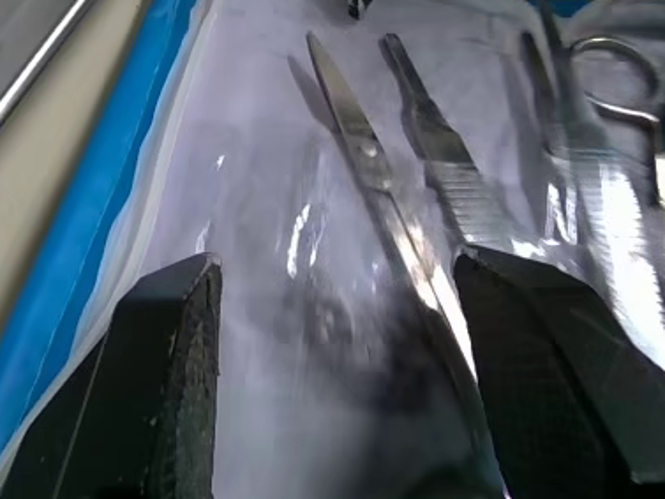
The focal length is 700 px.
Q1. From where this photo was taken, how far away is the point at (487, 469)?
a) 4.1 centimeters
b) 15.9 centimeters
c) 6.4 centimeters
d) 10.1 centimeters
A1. d)

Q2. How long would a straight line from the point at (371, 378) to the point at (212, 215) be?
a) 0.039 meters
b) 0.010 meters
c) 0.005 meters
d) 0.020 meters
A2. a)

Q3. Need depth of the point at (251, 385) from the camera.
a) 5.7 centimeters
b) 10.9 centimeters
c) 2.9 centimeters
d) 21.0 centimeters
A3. b)

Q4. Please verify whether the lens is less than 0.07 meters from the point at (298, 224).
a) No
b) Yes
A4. a)

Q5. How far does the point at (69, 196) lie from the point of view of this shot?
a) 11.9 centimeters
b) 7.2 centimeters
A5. a)

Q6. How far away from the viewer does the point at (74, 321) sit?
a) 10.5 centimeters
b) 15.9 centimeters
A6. a)

